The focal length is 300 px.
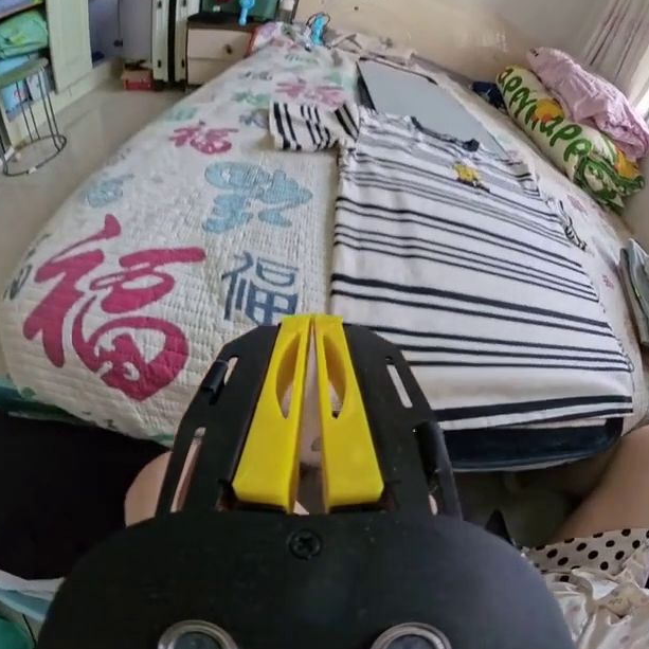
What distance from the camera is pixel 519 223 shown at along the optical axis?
0.58m

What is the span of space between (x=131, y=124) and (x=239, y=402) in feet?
7.34

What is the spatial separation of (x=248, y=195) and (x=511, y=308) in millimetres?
461

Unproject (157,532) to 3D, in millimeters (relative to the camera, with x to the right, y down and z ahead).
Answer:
(-33, 43, 46)

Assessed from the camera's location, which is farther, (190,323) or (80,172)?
(80,172)

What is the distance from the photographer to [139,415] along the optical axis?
1.007 ft

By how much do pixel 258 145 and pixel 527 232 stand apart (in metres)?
0.62

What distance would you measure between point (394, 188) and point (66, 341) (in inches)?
22.33

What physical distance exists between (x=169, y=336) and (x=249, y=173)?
1.088 feet

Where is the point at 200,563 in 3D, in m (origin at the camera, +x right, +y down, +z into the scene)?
(-0.023, 0.045, 0.042)

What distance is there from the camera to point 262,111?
24.20 inches

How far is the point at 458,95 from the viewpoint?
133.4 cm

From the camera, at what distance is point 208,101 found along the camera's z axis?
61.3cm

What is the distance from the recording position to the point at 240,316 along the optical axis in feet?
1.05

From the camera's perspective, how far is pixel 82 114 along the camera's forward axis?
1.41m

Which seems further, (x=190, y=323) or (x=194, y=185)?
(x=194, y=185)

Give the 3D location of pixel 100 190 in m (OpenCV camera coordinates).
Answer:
(-0.348, -0.206, 0.350)

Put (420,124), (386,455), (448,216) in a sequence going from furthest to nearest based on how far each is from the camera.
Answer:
(420,124), (448,216), (386,455)

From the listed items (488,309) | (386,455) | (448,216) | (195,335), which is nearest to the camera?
(386,455)

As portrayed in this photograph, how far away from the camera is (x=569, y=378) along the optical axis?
1.268ft

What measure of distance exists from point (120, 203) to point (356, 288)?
360mm

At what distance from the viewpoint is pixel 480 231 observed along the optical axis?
0.51m

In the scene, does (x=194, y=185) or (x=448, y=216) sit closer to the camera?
(x=194, y=185)
